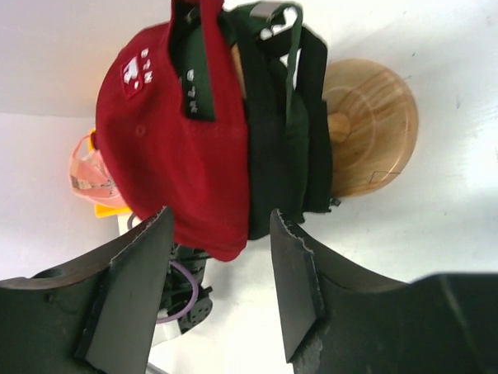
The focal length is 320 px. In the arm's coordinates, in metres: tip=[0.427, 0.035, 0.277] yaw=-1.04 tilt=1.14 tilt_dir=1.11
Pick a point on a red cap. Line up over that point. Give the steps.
Red cap: pixel (166, 158)
Going straight down, the gripper lands at: (430, 195)
Gap right in the picture: about -0.080 m
Gap up in the picture: about 0.030 m
Picture right, in the arm's axes = (cos(yaw), sin(yaw)) = (cos(-1.04), sin(-1.04)) = (0.506, -0.862)
Picture up, in the arm's axes = (-sin(yaw), cos(yaw)) = (0.862, 0.506)
Move = gap right * picture right + gap up * picture up = -0.080 * (0.506, -0.862) + 0.030 * (0.862, 0.506) = (-0.015, 0.084) m
Target = tip + move = (0.427, 0.035) + (-0.015, 0.084) = (0.412, 0.119) m
Distance to move = sqrt((-0.015)^2 + 0.084^2) = 0.085 m
Already lined up (within 0.02 m)? 0.085 >= 0.02, so no
